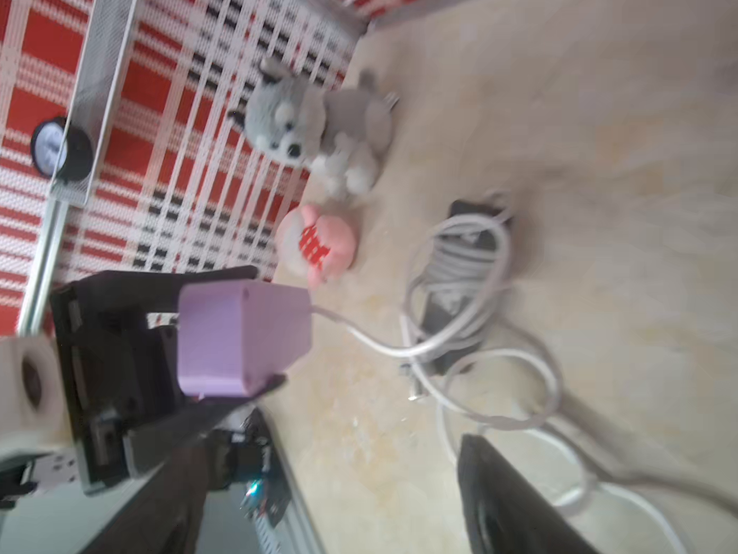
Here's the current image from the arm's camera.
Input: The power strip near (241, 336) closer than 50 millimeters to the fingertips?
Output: Nope.
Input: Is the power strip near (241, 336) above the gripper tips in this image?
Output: Yep.
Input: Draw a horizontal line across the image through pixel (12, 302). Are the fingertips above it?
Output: Nope.
